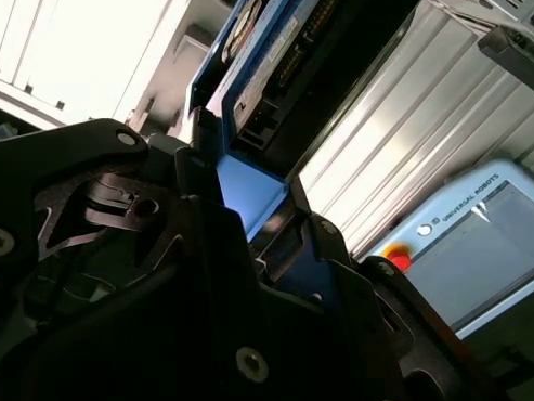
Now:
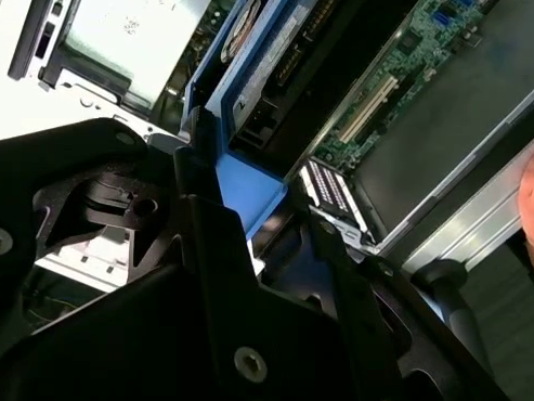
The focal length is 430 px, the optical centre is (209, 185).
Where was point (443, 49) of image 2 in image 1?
out of view
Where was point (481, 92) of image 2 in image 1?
out of view
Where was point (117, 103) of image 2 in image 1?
out of view
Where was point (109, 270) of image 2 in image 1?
hidden
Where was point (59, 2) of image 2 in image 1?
out of view
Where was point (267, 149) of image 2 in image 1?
moved
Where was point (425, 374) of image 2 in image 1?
on the gripper
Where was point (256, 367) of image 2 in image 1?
on the gripper
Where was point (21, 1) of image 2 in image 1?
out of view
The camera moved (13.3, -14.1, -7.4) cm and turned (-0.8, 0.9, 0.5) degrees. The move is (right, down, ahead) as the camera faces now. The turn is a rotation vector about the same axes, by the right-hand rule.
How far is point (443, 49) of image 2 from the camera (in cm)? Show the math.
In image 1: out of view, so can't triangulate
Estimated depth ≈ 43.8 cm
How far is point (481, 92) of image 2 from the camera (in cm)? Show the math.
In image 1: out of view, so can't triangulate
Estimated depth ≈ 37.0 cm
